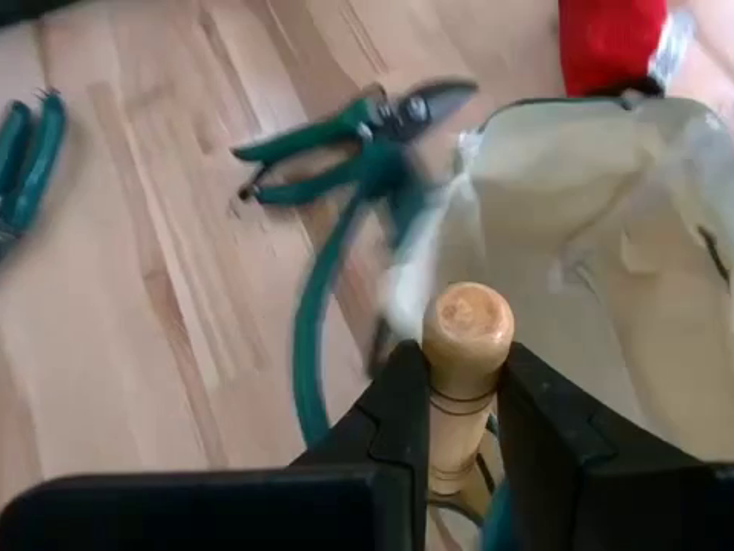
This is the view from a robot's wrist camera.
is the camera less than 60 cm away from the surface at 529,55 yep
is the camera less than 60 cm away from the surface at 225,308 yep
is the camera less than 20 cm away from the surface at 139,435 nope
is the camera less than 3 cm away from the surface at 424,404 nope
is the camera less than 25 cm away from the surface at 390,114 nope
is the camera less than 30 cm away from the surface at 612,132 yep
